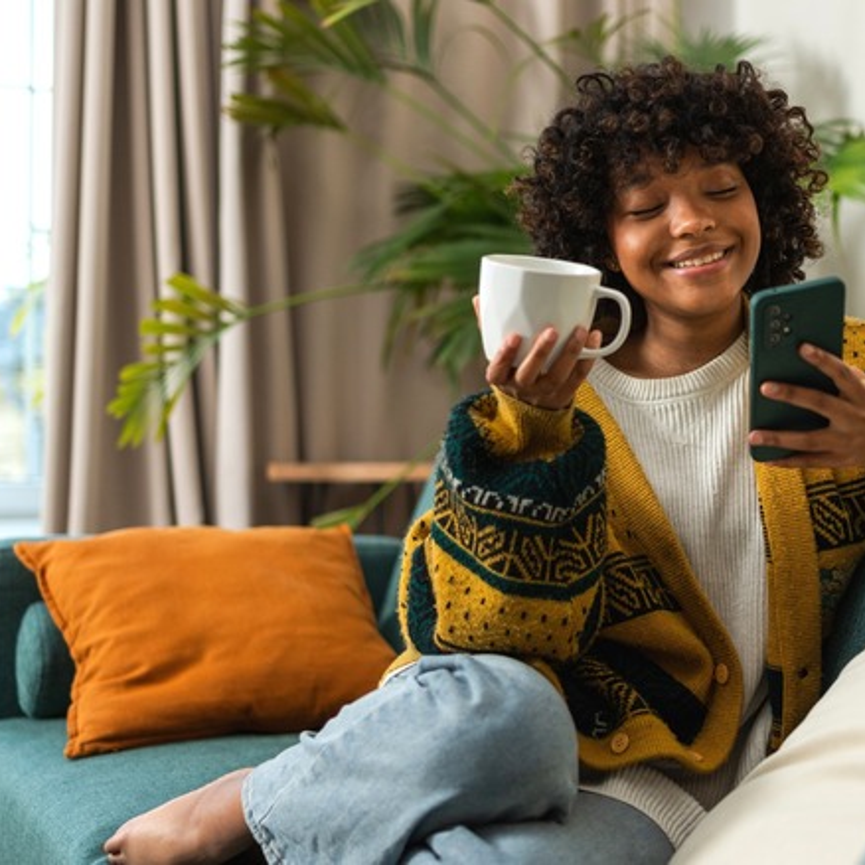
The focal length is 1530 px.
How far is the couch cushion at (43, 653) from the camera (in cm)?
202.8
